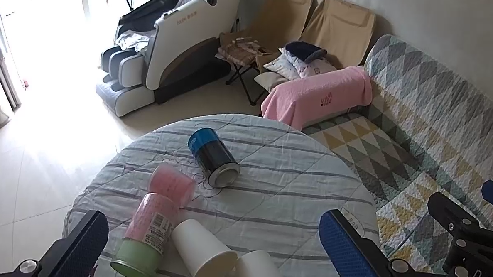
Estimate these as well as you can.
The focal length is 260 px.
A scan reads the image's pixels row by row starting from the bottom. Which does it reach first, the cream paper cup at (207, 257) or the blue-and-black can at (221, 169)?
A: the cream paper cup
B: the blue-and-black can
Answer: A
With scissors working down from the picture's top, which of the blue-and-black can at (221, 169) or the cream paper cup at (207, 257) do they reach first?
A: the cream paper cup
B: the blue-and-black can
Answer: B
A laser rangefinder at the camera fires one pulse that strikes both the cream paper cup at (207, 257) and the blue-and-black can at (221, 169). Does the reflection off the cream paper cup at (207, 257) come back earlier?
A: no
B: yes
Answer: B
